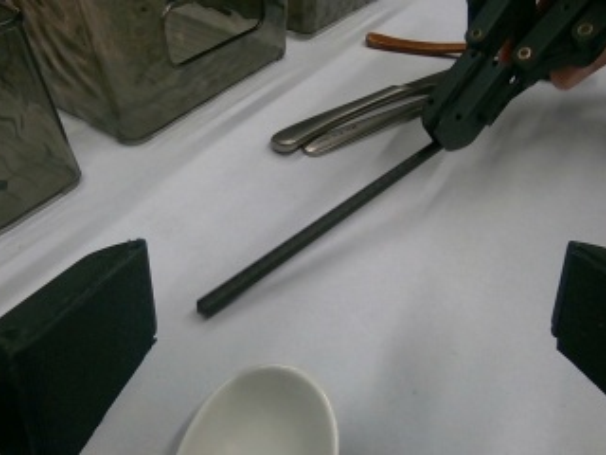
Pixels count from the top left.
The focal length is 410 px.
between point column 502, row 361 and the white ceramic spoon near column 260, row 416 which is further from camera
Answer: point column 502, row 361
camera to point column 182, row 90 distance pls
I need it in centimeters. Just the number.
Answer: 23.2
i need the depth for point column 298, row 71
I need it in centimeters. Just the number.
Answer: 29.4
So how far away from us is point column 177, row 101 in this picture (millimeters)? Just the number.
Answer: 232
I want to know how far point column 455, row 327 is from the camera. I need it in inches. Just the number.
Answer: 6.3
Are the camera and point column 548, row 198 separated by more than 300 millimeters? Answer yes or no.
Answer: no
